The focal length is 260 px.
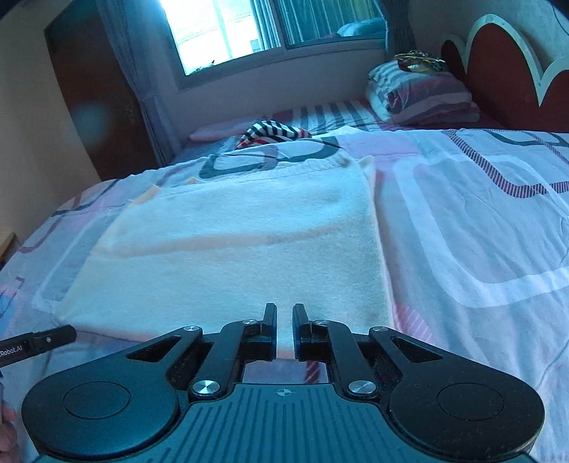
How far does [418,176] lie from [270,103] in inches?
68.55

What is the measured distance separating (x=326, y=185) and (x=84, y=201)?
2.057 feet

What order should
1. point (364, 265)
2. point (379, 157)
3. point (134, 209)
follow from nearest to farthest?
point (364, 265) < point (379, 157) < point (134, 209)

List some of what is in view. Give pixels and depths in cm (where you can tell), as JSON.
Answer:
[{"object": "window", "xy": [256, 28]}, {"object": "striped garment", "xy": [274, 131], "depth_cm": 88.9}, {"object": "bed sheet", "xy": [479, 232], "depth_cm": 20.9}, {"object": "pale cream knit garment", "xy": [234, 249], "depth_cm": 26.3}, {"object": "red headboard", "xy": [504, 64]}]

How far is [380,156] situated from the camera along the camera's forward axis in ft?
1.17

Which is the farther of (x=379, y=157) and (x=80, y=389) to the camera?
(x=379, y=157)

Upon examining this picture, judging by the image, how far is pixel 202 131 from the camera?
1.68 meters

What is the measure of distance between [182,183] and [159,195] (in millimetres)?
47

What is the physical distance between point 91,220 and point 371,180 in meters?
0.52

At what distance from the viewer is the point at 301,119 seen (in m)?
1.50

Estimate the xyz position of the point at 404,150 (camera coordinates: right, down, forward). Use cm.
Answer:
(18.1, -14.4, 35.6)

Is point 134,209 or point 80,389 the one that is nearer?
point 80,389

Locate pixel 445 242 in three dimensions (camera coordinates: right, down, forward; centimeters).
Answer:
(14.5, -0.3, 21.0)

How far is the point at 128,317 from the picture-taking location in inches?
8.69

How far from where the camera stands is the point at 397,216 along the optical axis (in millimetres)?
249

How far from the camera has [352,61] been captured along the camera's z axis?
4.876 ft

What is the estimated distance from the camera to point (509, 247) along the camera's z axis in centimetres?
18.4

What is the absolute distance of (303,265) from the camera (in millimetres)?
226
